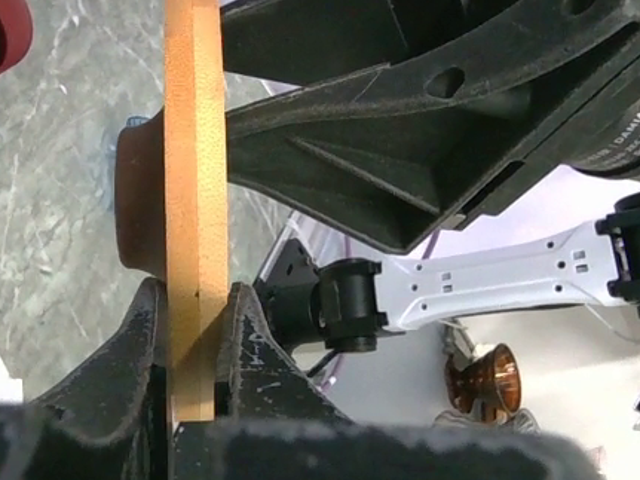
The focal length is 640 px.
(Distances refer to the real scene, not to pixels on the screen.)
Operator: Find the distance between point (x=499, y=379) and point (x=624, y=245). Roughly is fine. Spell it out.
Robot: Five hundred forty-four millimetres
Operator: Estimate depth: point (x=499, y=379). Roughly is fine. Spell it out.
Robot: One thousand nineteen millimetres
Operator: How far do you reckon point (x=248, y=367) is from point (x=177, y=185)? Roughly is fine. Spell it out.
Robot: Forty-three millimetres
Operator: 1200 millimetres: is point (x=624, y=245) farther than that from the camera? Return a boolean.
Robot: False
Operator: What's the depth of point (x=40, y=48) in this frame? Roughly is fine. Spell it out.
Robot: Five hundred seventeen millimetres
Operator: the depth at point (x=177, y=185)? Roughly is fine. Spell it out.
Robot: One hundred nineteen millimetres
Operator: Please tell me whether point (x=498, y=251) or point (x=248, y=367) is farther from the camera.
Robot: Point (x=498, y=251)
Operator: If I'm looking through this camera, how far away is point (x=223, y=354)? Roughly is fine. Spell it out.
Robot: Ninety-eight millimetres
